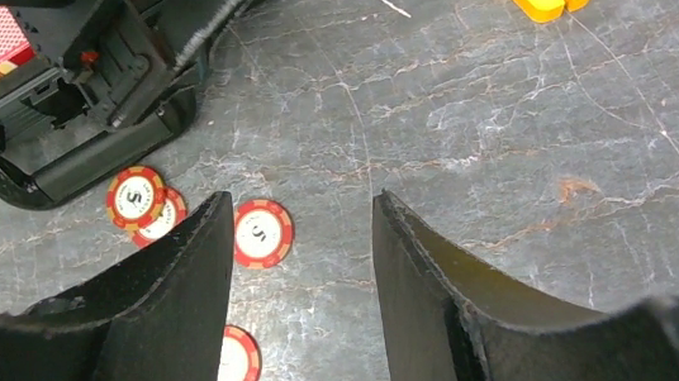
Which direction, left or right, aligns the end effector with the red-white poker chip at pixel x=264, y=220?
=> left
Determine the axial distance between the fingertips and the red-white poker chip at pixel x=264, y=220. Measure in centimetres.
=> 8.1 centimetres
